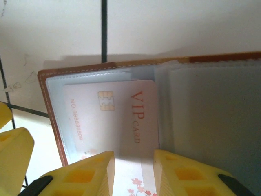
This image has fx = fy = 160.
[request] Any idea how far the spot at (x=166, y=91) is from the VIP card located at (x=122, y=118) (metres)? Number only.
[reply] 0.030
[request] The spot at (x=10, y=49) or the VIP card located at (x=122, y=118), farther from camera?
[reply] spot at (x=10, y=49)
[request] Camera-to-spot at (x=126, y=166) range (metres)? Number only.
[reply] 0.102
